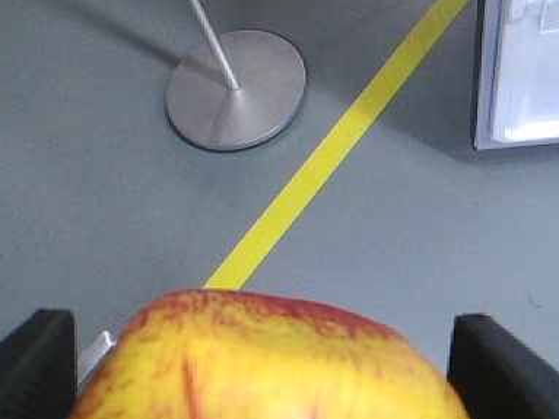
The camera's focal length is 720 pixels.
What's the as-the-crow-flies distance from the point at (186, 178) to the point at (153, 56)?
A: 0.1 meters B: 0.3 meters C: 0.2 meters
B

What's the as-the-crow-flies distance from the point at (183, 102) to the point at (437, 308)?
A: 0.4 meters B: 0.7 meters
B

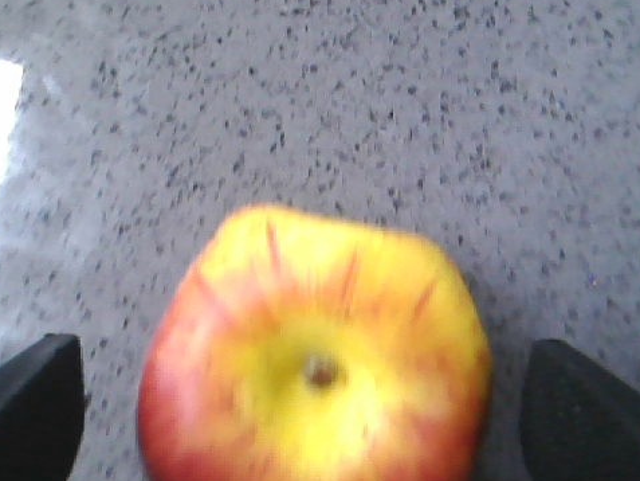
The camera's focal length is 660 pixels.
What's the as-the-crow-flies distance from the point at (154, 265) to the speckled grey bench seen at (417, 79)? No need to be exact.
0.1 meters.

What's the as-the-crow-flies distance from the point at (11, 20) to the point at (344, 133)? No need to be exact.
0.1 meters.

